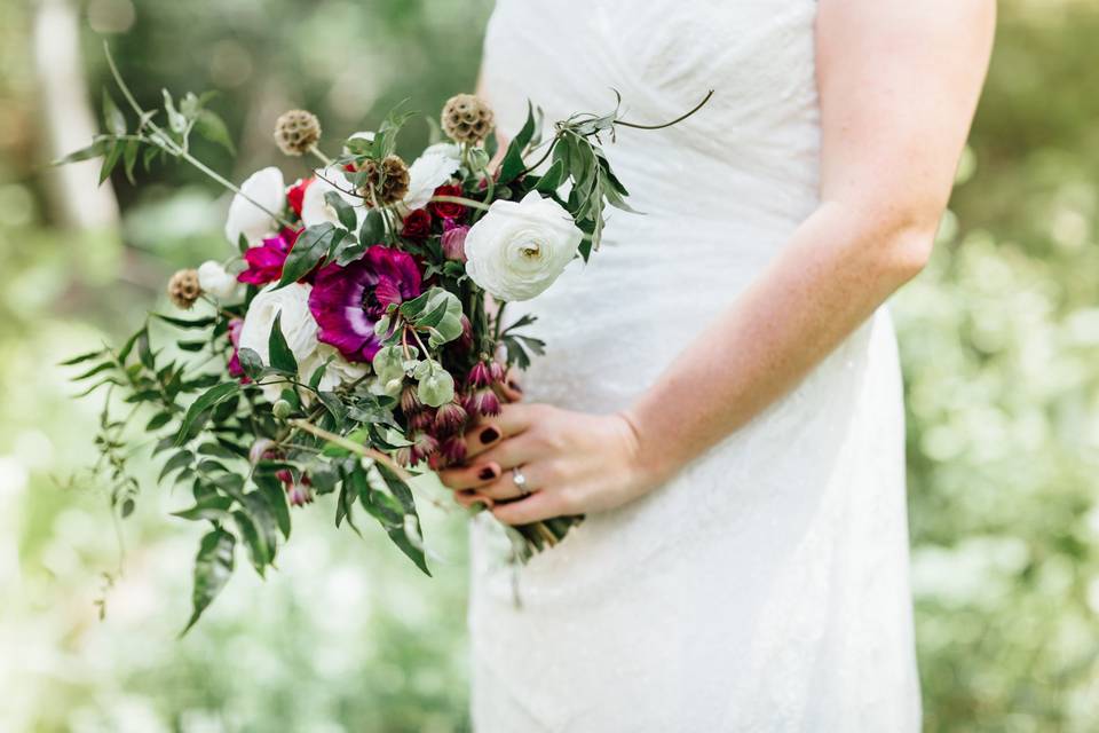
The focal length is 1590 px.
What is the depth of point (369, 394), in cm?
102.7
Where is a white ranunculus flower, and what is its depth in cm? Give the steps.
Pixel: (294, 339)
Endpoints: (254, 298), (337, 386)
Apparent size = sqrt((337 - 254)**2 + (386 - 298)**2) = 121 px
True size ~ 7.9 cm
Depth = focal length * true size / apparent size = 1590 * 7.9 / 121 = 103.8 cm
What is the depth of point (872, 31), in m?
1.083
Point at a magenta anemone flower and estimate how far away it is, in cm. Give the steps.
Pixel: (361, 299)
Endpoints: (322, 343), (403, 252)
Apparent size = sqrt((403 - 322)**2 + (343 - 252)**2) = 122 px
True size ~ 7.9 cm
Depth = focal length * true size / apparent size = 1590 * 7.9 / 122 = 103.0 cm
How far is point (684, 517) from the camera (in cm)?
119.3
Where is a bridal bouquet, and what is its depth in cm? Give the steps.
Pixel: (341, 320)
Endpoints: (112, 503), (616, 109)
Apparent size = sqrt((616 - 112)**2 + (503 - 109)**2) = 640 px
True size ~ 41.7 cm
Depth = focal length * true size / apparent size = 1590 * 41.7 / 640 = 103.6 cm
